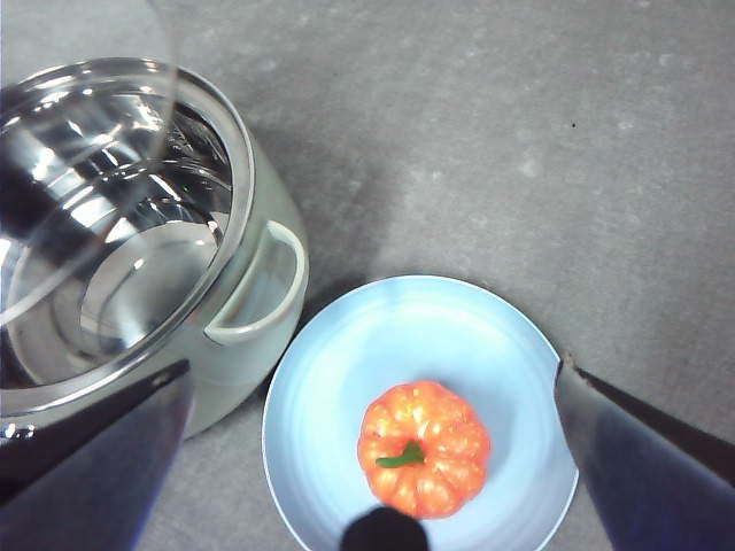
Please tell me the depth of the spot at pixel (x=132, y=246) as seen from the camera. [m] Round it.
0.42
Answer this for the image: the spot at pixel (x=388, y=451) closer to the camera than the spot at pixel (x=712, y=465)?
no
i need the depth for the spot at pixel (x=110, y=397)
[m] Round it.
0.10
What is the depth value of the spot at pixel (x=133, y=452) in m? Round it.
0.10
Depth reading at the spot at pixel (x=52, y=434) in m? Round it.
0.09
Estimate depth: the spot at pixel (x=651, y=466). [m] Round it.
0.09
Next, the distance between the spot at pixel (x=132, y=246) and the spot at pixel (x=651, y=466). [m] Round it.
0.41
